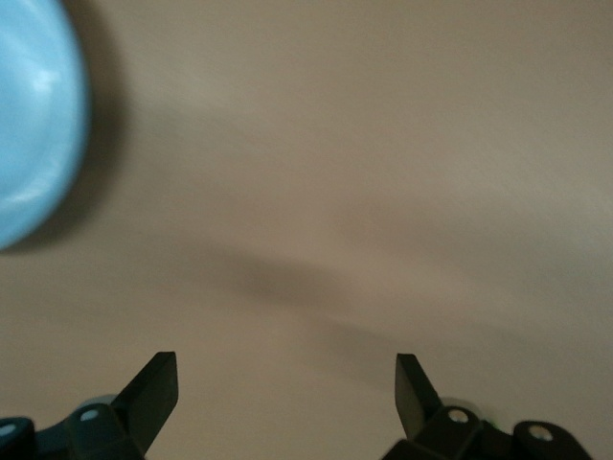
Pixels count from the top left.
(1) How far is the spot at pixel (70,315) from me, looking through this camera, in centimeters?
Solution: approx. 25.3 cm
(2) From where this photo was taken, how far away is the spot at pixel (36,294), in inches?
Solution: approx. 10.0 in
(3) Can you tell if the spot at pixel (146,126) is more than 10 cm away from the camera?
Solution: yes
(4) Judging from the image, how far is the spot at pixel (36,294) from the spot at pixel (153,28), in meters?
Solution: approx. 0.192 m
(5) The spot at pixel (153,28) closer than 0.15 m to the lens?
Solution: no
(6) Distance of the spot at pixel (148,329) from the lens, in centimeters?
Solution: approx. 25.0 cm
